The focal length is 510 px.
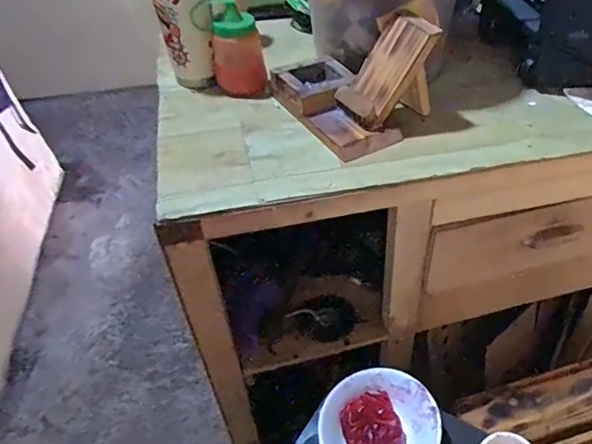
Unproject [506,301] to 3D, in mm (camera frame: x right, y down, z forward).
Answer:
(403, 154, 914)

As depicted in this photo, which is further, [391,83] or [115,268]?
[115,268]

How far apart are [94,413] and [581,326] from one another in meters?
1.380

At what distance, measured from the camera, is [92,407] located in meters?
1.638

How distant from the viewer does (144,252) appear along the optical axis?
6.887 feet

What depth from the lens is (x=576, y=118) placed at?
70.0cm

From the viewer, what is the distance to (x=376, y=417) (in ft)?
2.215

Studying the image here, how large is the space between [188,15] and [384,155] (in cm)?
34.3

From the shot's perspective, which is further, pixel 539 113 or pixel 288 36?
pixel 288 36

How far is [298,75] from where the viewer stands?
31.18 inches

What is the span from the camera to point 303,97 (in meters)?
0.702

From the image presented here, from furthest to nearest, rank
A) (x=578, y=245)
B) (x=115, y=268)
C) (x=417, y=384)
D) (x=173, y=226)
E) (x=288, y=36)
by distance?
(x=115, y=268), (x=288, y=36), (x=578, y=245), (x=417, y=384), (x=173, y=226)

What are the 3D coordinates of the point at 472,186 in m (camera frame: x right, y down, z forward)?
(0.237, -0.048, 0.648)

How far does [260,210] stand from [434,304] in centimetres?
38.6

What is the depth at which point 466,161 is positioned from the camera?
64.1 centimetres

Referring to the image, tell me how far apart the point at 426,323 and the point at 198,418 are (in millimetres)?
913

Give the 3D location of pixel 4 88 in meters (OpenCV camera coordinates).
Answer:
(-0.796, -0.376, 1.615)

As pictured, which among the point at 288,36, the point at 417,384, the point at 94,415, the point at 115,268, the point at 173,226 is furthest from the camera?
the point at 115,268

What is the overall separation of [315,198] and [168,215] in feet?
0.545

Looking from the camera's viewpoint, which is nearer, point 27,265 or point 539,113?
point 539,113

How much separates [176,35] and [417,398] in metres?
0.610

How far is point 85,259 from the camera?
2065 mm

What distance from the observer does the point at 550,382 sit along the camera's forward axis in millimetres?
819
